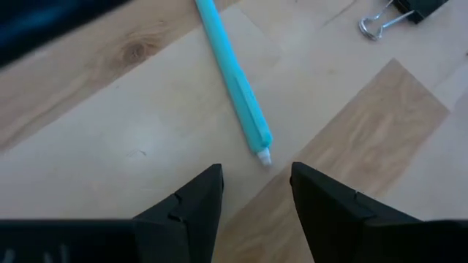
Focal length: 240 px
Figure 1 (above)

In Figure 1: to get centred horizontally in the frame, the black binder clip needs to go left.
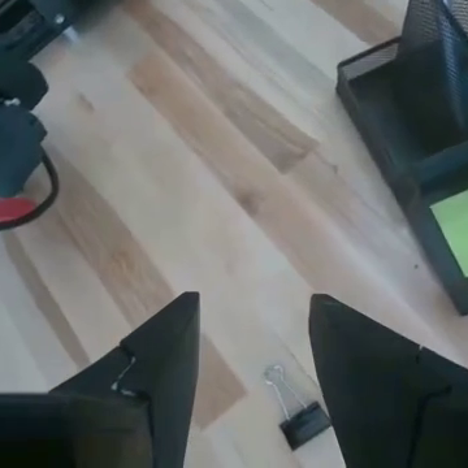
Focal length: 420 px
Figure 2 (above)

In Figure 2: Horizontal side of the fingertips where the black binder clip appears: right
